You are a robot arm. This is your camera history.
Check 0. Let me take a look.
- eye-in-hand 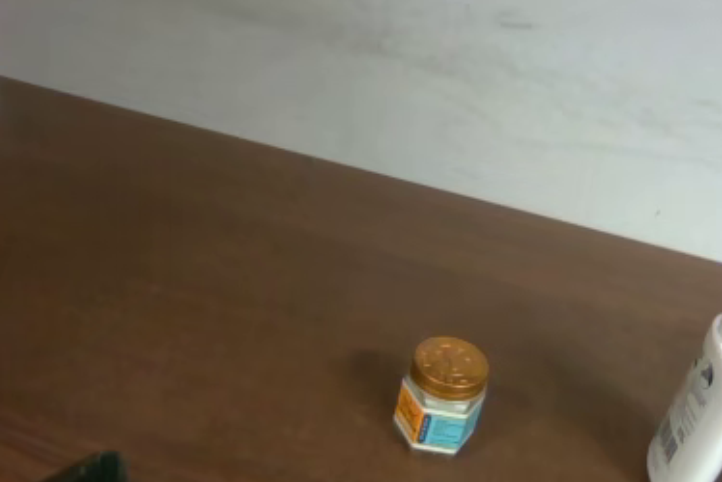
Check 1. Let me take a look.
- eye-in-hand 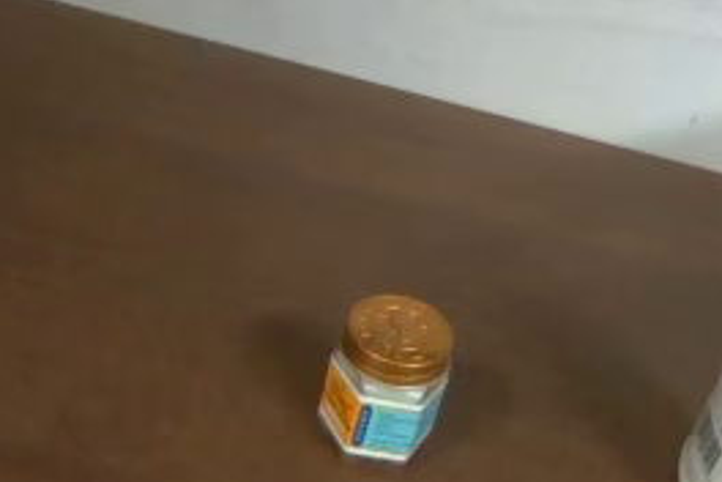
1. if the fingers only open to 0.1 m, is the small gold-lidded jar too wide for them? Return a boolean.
false
